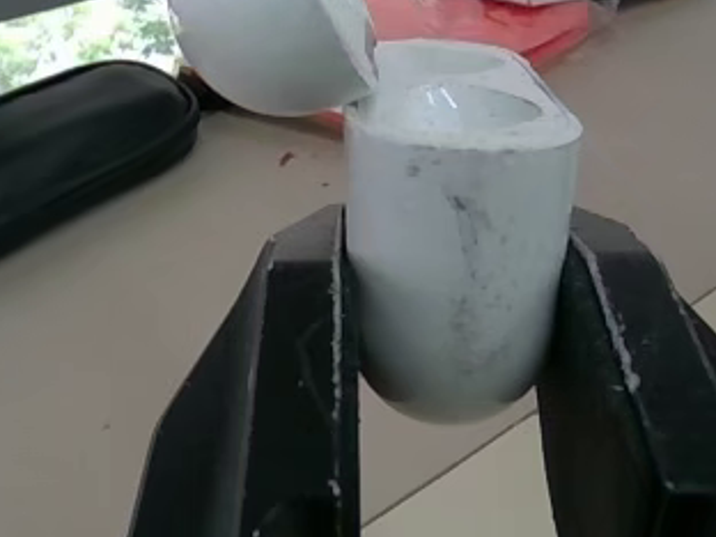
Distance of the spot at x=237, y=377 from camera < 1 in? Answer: nope
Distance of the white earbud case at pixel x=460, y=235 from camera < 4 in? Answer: yep
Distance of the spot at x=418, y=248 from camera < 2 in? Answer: nope
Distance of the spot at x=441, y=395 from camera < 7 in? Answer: yep
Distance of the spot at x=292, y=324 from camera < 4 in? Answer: yep
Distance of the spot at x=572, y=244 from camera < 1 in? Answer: nope
